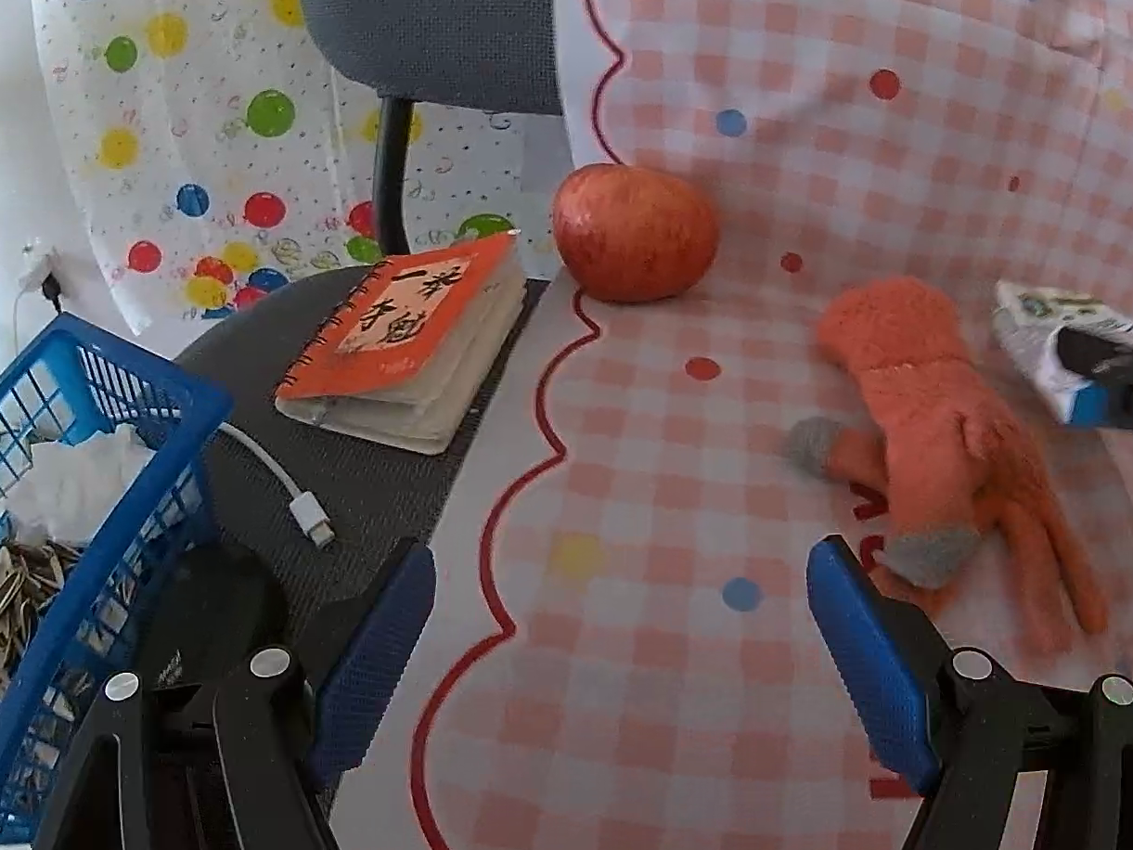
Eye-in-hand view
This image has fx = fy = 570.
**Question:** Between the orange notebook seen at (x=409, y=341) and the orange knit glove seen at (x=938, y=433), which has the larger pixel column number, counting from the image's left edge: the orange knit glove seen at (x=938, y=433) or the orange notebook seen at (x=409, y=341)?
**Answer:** the orange knit glove

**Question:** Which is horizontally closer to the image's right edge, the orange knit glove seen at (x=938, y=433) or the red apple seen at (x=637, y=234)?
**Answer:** the orange knit glove

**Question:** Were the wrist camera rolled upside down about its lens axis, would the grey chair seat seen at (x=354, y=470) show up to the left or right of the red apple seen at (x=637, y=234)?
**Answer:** right

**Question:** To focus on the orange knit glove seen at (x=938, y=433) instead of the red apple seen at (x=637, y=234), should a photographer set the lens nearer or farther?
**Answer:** nearer

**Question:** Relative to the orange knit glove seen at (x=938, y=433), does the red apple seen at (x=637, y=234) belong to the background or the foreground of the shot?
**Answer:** the background

